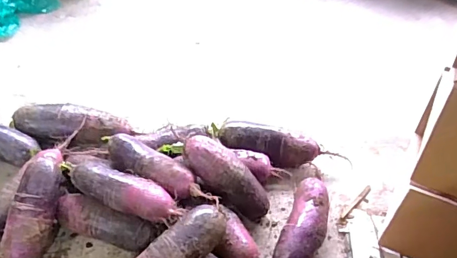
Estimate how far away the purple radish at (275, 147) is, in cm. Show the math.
Edges: (218, 130), (320, 152)
Actual size ≈ 21.3 cm
Apparent size = sqrt((320 - 218)^2 + (152 - 130)^2) = 104 px
Focal length ≈ 430 px
Distance from the camera = focal length * actual size / apparent size = 430 * 21.3 / 104 = 88.1 cm
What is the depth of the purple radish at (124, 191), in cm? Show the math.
Edges: (69, 172), (179, 212)
Actual size ≈ 20.0 cm
Apparent size = sqrt((179 - 69)^2 + (212 - 172)^2) = 117 px
Distance from the camera = focal length * actual size / apparent size = 430 * 20.0 / 117 = 73.5 cm
